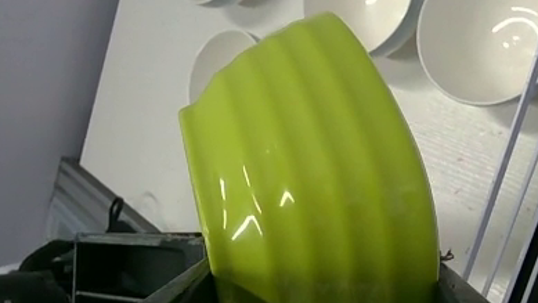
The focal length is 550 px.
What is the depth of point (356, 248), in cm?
12.1
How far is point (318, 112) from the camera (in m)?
0.128
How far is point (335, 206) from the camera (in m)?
0.120
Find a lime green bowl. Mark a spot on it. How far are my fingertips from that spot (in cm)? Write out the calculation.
Where the fingertips would meet: pixel (323, 269), depth: about 14.9 cm
Lime green bowl: pixel (304, 177), depth: about 12.1 cm
Forward = object depth - fingertip depth = 12.1 - 14.9 = -2.8 cm
Right of the fingertips: about -0.3 cm
Down from the fingertips: about -2.4 cm
Straight-line distance = sqrt(forward^2 + right^2 + down^2) = sqrt((-2.8)^2 + (-0.3)^2 + (-2.4)^2) = 3.7 cm
